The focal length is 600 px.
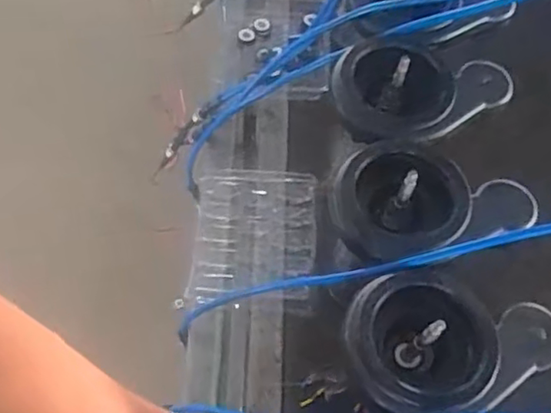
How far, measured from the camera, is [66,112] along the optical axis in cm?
229.1

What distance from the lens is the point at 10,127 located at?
220.7 cm

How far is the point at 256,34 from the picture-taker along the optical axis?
84.9 centimetres

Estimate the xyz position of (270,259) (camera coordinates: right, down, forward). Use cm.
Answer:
(-0.6, 6.0, 66.4)

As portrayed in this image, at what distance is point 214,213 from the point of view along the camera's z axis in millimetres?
688

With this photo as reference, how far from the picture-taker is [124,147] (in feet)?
7.64

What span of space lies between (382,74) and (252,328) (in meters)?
0.29

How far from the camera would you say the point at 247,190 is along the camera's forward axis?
0.70m

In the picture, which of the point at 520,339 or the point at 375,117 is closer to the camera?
the point at 520,339

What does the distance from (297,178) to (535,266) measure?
287 mm

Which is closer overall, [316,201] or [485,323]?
[485,323]

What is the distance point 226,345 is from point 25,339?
0.28 m

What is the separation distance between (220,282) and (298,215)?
12.0 centimetres

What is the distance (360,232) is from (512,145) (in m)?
0.39

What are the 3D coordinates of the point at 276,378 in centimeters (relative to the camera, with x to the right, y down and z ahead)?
(0.0, 18.1, 61.4)

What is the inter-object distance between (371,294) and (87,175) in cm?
204.1

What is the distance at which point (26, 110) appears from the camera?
2239 mm

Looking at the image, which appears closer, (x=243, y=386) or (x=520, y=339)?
(x=520, y=339)

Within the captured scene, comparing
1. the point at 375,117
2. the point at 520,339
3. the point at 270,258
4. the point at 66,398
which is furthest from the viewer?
the point at 270,258

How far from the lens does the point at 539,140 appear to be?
827 mm

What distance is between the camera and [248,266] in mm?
646

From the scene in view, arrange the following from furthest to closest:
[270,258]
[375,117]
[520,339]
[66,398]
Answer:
[270,258] > [375,117] > [520,339] > [66,398]

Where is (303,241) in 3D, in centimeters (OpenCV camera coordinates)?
(3.1, 4.0, 67.0)
